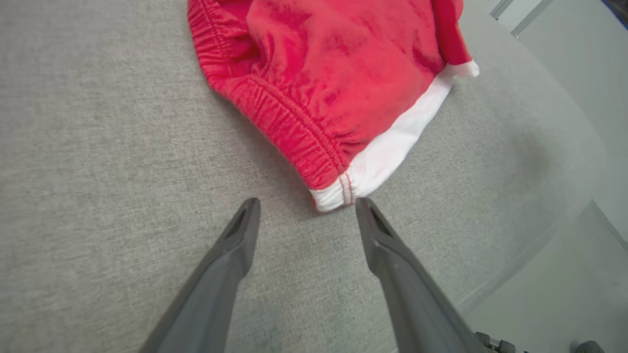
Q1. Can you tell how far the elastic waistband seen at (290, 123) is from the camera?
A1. ~0.103 meters.

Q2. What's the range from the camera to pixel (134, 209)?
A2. ~0.102 meters.

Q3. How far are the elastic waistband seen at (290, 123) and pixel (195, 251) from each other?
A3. ~0.071 meters.

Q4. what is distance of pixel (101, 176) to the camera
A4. ~0.100 meters.

